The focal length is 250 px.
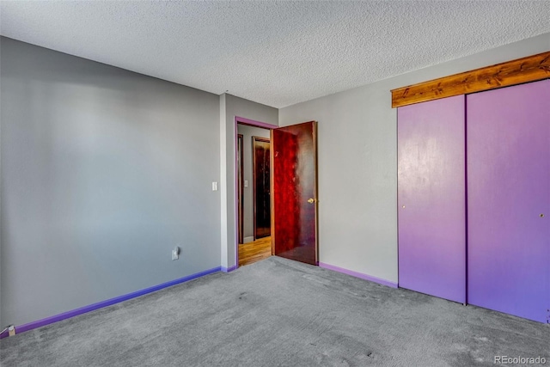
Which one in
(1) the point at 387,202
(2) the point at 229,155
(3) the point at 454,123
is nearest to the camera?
(3) the point at 454,123

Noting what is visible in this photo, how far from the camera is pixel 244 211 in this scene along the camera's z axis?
5.22 m

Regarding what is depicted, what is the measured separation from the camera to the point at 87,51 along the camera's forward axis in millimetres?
2334

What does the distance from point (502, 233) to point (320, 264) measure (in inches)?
84.7

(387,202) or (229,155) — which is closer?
(387,202)

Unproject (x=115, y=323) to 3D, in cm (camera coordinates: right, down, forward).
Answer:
(-144, 126, 225)

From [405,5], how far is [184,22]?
1.63 meters

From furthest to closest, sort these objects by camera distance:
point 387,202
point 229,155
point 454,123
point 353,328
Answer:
point 229,155 → point 387,202 → point 454,123 → point 353,328

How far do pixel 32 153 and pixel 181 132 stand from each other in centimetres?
144

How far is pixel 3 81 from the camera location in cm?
208

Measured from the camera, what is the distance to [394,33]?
2.10 metres

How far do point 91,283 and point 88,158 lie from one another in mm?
1243

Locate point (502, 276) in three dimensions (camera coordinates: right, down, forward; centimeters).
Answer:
(212, 86, 233)

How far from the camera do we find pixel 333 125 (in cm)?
357

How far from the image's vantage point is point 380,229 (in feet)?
10.2

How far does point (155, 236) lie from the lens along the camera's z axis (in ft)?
9.75

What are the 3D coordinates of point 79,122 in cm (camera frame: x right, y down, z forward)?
(-191, -60, 244)

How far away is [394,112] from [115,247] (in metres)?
3.49

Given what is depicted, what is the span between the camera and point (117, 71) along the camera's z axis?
8.78 feet

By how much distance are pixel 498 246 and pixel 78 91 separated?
4285 mm

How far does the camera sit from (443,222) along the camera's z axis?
264 centimetres

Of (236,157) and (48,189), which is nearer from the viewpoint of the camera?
(48,189)
